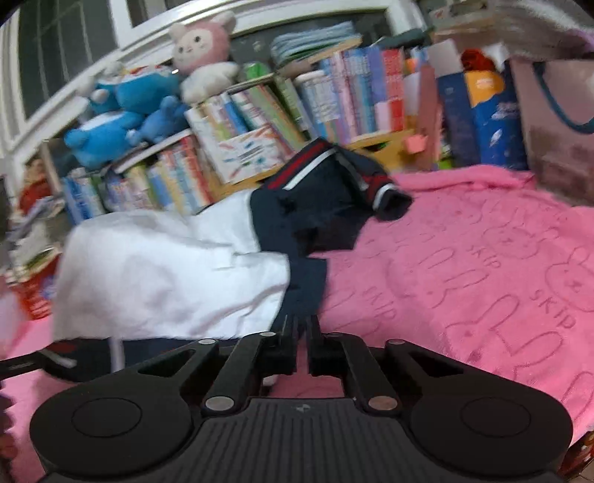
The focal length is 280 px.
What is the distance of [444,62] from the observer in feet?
1.062

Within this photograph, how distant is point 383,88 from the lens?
54.1 centimetres

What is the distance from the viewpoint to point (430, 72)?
401 mm

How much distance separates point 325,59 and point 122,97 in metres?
0.459

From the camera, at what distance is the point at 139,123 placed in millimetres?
489

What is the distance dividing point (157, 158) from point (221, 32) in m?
0.338

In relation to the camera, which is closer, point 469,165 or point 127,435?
point 127,435

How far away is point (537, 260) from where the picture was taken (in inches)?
7.44

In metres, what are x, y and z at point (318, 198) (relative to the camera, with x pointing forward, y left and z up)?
(0.402, -0.023, 0.086)

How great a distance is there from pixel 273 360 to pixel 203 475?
0.182ft

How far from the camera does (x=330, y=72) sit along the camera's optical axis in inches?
19.80

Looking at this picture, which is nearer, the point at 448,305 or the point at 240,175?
the point at 448,305

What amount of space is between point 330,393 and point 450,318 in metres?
0.093

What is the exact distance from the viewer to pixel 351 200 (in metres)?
0.395

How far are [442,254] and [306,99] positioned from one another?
1.495ft

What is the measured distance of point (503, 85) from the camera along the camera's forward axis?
28.1 centimetres

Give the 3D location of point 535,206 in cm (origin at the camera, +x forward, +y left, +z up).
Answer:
(25.8, -29.6, 6.4)

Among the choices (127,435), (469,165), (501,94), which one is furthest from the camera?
(469,165)

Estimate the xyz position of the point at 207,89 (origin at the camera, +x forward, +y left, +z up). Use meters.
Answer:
(0.511, 0.213, 0.372)

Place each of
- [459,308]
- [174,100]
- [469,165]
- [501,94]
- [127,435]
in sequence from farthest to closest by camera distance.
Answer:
[174,100] > [469,165] > [501,94] > [459,308] > [127,435]

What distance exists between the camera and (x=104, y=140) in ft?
1.506

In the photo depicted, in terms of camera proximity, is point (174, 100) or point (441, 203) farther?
point (174, 100)

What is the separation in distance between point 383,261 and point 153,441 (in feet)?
0.837
